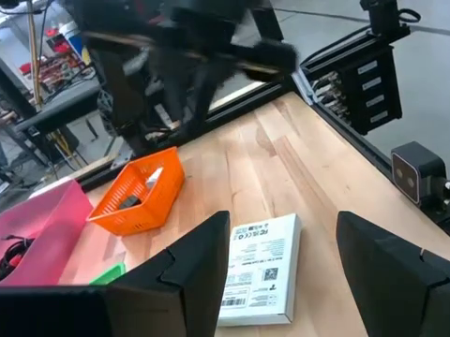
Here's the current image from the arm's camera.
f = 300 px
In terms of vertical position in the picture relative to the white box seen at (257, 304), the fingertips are further up.
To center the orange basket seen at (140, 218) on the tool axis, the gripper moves 18 centimeters left and 16 centimeters down.
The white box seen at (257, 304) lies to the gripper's left.
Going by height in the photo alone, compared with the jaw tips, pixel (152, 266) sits lower.
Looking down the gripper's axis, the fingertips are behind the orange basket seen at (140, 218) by 29 centimeters.
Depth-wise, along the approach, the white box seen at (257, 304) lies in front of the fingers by 11 centimeters.
